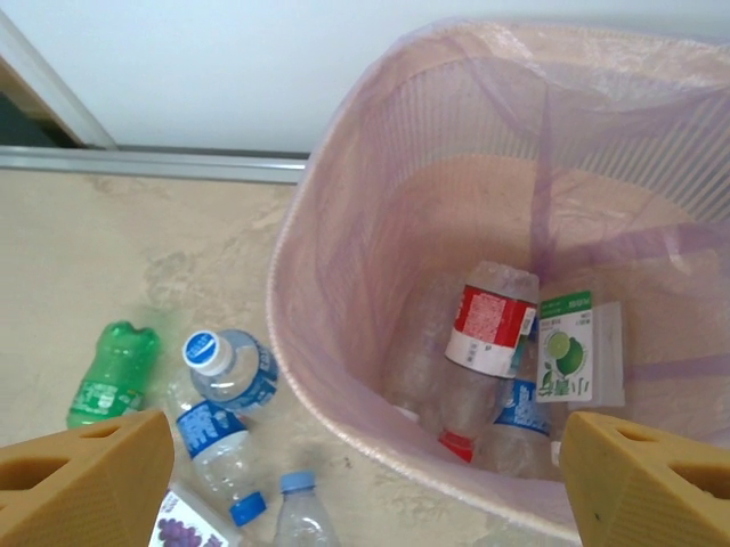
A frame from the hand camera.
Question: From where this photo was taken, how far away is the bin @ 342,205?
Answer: Roughly 0.252m.

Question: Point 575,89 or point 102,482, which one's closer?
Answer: Point 102,482 is in front.

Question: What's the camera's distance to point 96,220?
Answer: Depth: 0.616m.

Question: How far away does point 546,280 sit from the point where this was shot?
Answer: It's roughly 0.409m from the lens.

